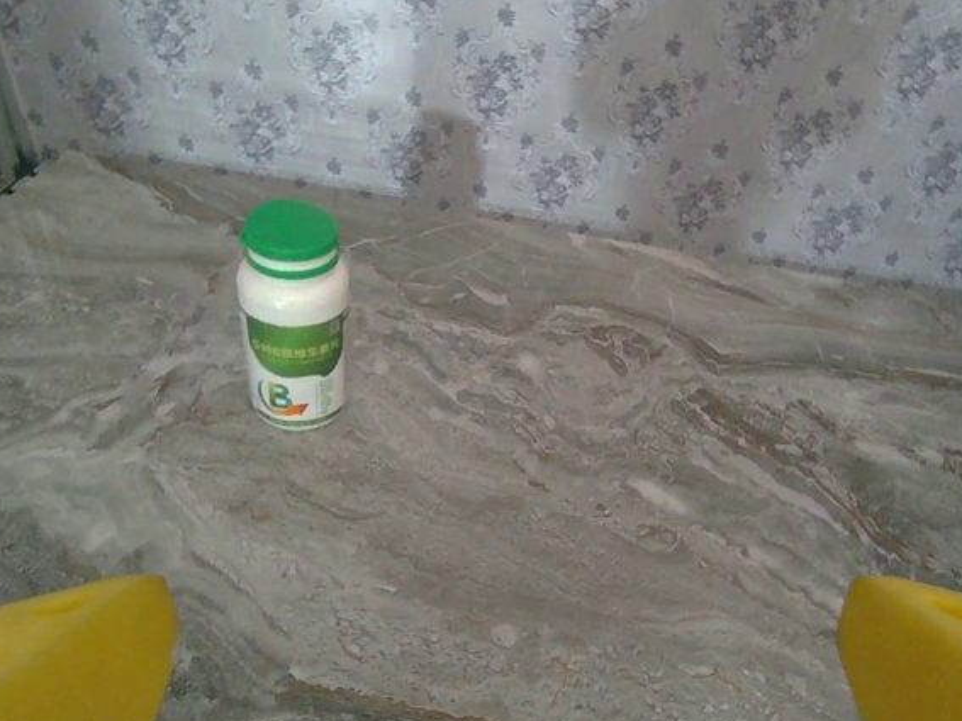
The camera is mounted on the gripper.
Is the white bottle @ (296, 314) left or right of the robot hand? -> Left.
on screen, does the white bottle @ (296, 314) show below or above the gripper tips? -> Above.
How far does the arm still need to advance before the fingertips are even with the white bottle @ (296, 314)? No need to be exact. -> 8 inches.
